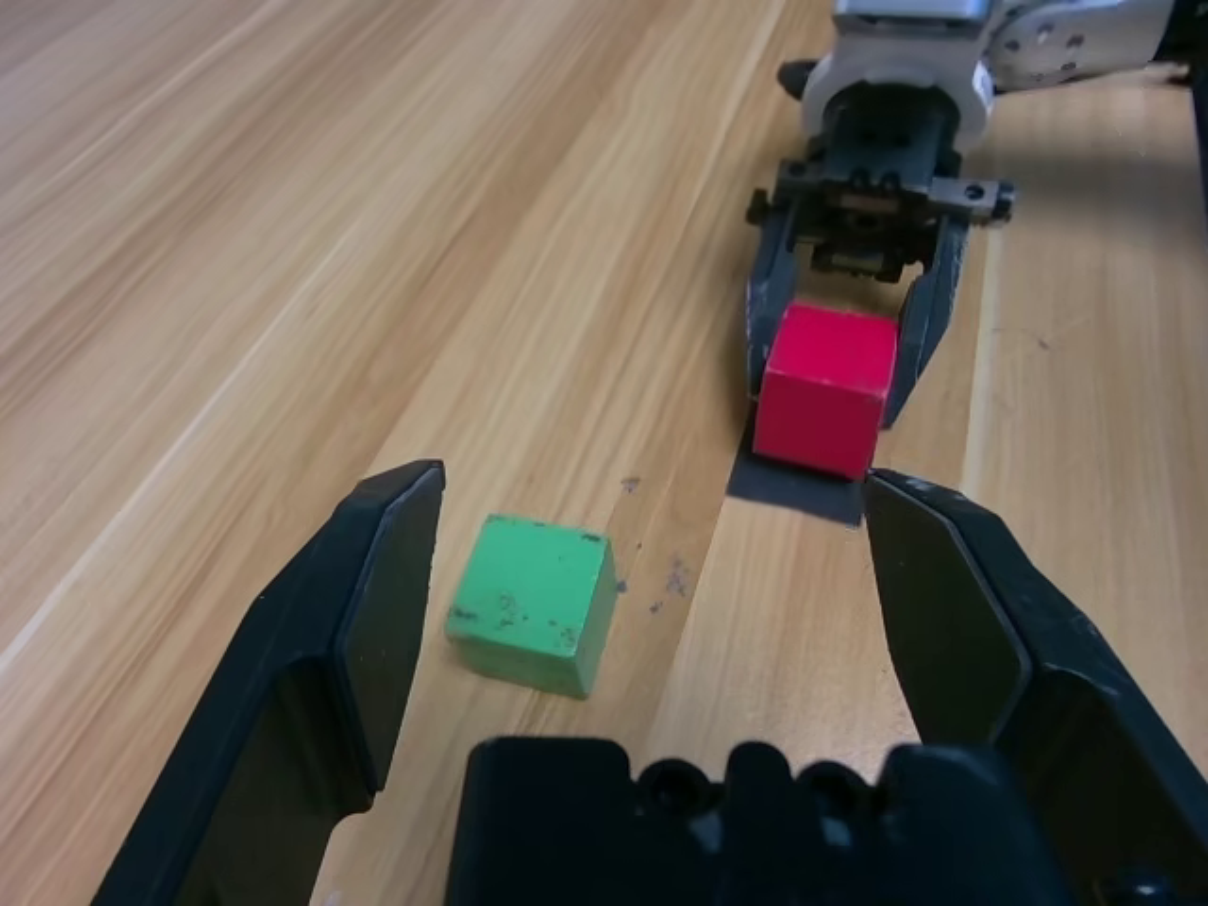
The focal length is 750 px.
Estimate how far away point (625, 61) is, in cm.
47.0
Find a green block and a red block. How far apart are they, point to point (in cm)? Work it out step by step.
Green block: pixel (531, 614), depth ≈ 21.1 cm
Red block: pixel (827, 376), depth ≈ 24.3 cm
Offset in the image plane ≈ 11.8 cm
Depth offset = 24.3 - 21.1 = 3.2 cm
Total distance = sqrt(offset in the image plane^2 + depth offset^2) = sqrt(11.8^2 + 3.2^2) = 12.2 cm
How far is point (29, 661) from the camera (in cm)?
25.9
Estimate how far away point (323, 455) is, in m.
0.30
